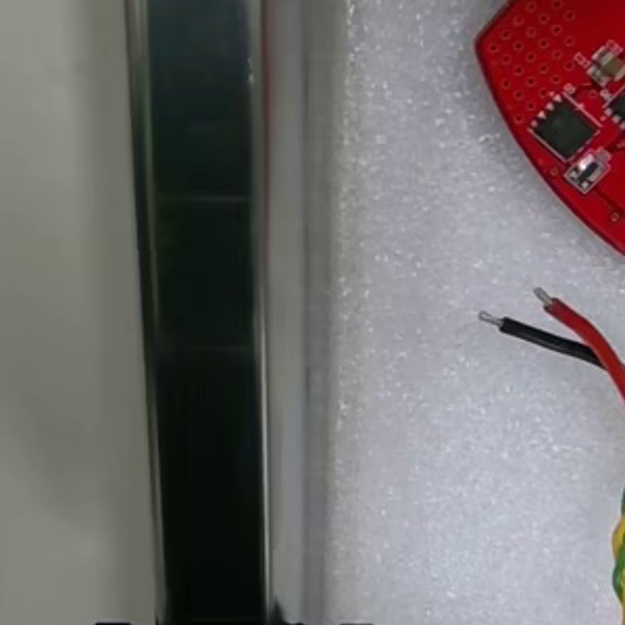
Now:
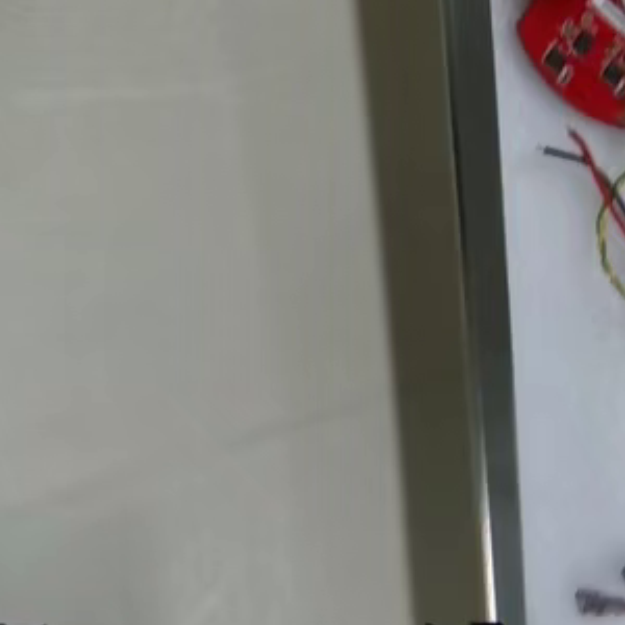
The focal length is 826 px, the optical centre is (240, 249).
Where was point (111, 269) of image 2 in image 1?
out of view
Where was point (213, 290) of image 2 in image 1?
out of view
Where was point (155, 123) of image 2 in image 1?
out of view
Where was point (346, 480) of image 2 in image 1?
out of view
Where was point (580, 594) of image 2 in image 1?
out of view
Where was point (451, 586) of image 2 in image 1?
out of view
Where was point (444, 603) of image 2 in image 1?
out of view
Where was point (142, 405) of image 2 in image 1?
out of view
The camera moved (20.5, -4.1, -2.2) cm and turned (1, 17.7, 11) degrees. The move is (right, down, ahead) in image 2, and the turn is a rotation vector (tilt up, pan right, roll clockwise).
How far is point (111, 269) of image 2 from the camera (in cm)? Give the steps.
In image 1: out of view, so can't triangulate
Estimated depth ≈ 19.2 cm
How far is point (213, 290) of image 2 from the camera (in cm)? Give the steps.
In image 1: out of view, so can't triangulate
Estimated depth ≈ 20.3 cm
